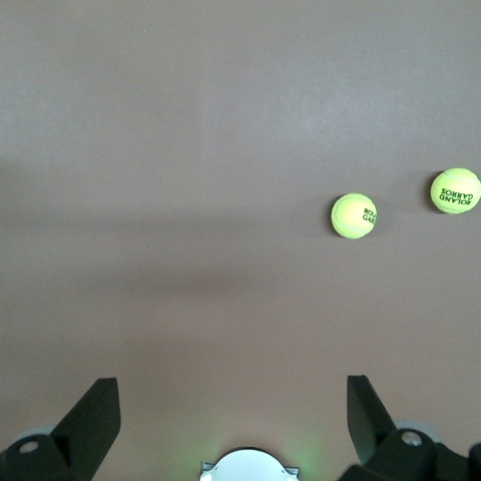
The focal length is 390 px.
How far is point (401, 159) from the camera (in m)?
0.607
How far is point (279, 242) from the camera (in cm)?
64.0
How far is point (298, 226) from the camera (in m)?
0.635
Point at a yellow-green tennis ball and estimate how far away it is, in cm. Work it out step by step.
Location: (353, 215)
Opposite edges: (331, 215), (376, 215)
Apparent size = 376 − 331 = 45 px
True size ≈ 6.6 cm
Depth = focal length × true size / apparent size = 390 × 6.6 / 45 = 57.2 cm
